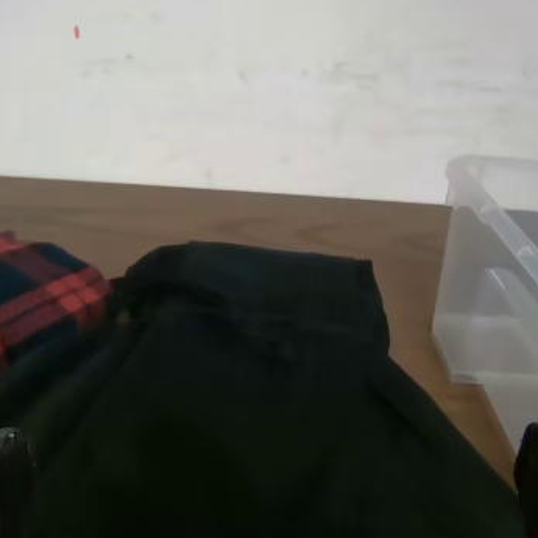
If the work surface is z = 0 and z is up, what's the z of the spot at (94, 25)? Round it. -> 17 centimetres
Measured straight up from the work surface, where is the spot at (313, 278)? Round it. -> 3 centimetres
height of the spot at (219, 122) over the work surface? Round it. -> 8 centimetres
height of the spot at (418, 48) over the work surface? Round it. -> 17 centimetres
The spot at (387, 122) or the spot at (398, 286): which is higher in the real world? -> The spot at (387, 122)
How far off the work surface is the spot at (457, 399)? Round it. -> 0 centimetres
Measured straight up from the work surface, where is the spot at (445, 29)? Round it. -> 19 centimetres
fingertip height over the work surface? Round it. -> 16 centimetres
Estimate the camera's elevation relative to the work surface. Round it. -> 24 centimetres
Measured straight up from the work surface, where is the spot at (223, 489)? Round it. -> 4 centimetres
